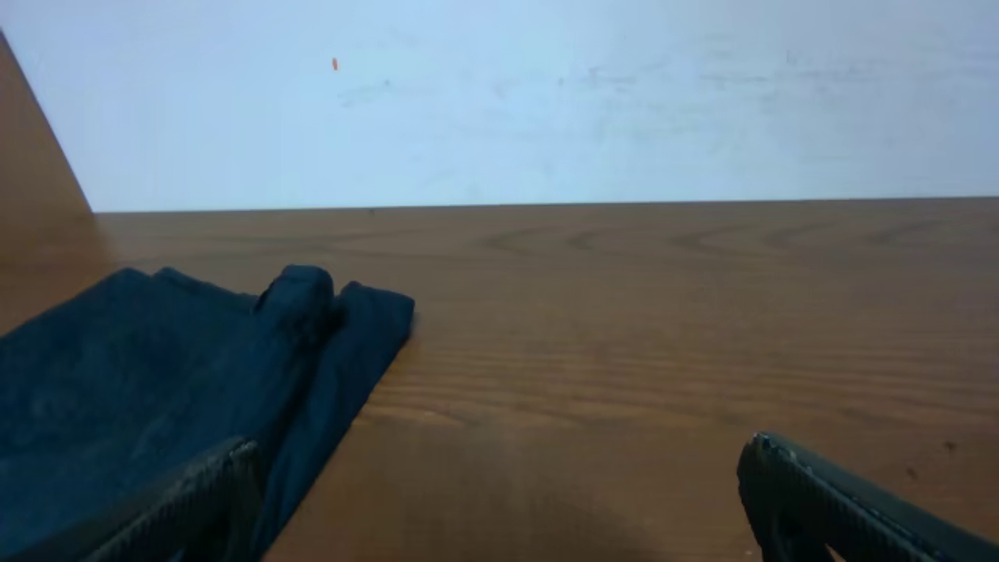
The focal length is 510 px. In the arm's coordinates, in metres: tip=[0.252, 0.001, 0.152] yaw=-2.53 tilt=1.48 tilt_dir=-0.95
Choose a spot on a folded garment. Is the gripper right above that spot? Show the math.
Folded garment: pixel (289, 398)
Going straight down, the gripper lands: below the image
Error right in the image ≈ -0.124 m
Error up in the image ≈ 0.147 m
Image right, in the arm's axes = (cos(yaw), sin(yaw)) = (cos(-2.53), sin(-2.53)) = (-0.819, -0.574)
Image up, in the arm's axes = (-sin(yaw), cos(yaw)) = (0.574, -0.819)
Move = error right · image right + error up · image up = -0.124 · (-0.819, -0.574) + 0.147 · (0.574, -0.819) = (0.186, -0.049) m
New position = tip + move = (0.252, 0.001) + (0.186, -0.049) = (0.438, -0.048) m
Distance to move = √(0.186² + (-0.049)²) = 0.192 m
Lined up (within 0.02 m)? 0.192 ≥ 0.02, so no
